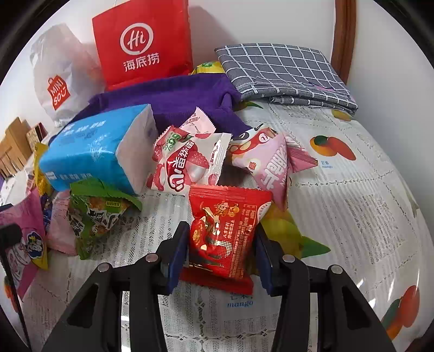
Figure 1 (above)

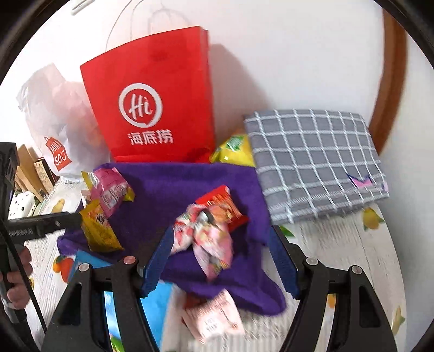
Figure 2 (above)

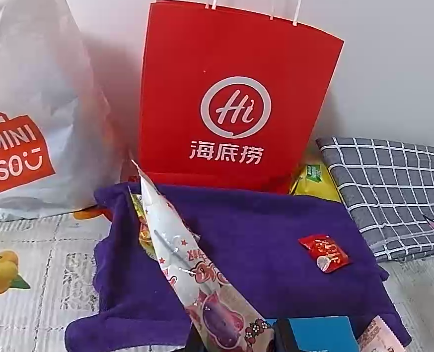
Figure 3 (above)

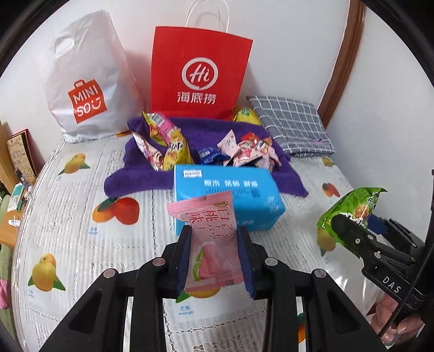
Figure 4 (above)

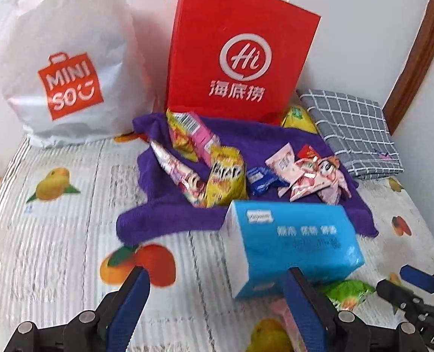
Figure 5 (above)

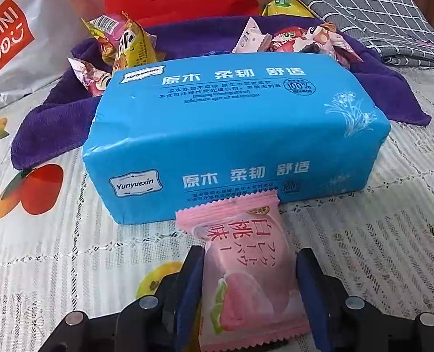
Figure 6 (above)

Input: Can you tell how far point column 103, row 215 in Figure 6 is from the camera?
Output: 149 mm.
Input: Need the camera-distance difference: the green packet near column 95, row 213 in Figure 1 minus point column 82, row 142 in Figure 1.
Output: -21 mm.
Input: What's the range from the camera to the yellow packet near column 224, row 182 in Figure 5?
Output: 260 mm.
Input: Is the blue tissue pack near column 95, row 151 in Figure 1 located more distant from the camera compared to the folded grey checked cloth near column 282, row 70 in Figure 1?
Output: No.
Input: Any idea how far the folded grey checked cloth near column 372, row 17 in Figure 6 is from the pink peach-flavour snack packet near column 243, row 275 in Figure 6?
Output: 478 mm.
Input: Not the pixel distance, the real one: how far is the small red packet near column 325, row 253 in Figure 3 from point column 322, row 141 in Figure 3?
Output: 211 mm.
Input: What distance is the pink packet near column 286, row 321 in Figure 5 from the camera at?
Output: 190 mm.
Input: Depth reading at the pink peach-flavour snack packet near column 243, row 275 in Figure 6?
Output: 98 mm.
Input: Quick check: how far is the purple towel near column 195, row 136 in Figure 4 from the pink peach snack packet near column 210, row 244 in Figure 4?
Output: 344 mm.
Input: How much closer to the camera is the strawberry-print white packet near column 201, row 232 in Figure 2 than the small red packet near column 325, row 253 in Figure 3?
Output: 185 mm.
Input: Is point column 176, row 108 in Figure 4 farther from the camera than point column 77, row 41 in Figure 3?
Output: Yes.
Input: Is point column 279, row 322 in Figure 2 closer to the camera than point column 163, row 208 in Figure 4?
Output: Yes.
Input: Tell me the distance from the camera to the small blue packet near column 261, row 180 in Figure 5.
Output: 327 mm.
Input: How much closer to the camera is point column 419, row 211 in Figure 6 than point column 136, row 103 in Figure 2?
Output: 98 mm.
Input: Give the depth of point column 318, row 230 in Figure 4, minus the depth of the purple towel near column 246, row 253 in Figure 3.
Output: -101 mm.
